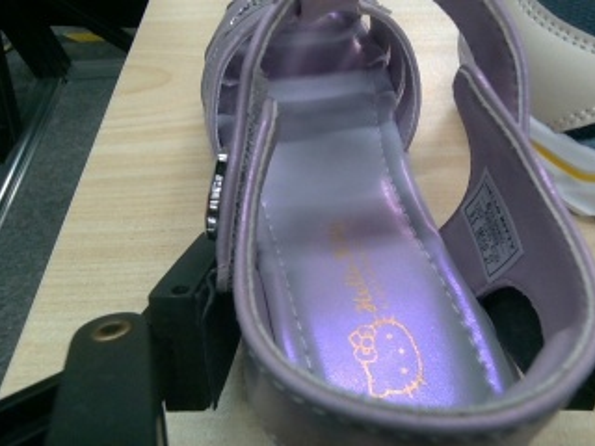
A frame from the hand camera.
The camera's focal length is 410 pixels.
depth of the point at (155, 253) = 12.9 cm
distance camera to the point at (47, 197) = 93.9 cm
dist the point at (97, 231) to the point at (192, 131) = 5.0 cm
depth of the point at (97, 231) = 13.5 cm
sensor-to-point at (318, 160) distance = 10.8 cm
